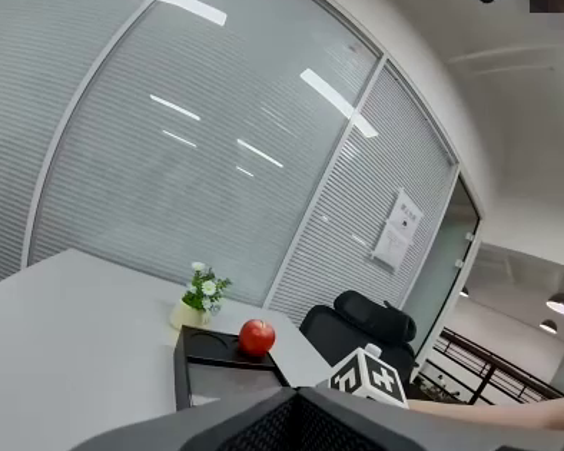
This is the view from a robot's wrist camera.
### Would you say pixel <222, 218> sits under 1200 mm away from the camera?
yes

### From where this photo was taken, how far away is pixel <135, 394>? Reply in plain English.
The distance between the camera and pixel <135, 394> comes out to 253 mm.

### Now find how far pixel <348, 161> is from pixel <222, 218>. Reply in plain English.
The Euclidean distance from pixel <222, 218> to pixel <348, 161> measures 732 mm.

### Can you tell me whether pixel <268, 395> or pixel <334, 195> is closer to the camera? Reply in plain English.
Between pixel <268, 395> and pixel <334, 195>, the one that comes first in depth is pixel <268, 395>.

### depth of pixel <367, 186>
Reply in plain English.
Along the camera's viewing axis, pixel <367, 186> is 1239 mm out.

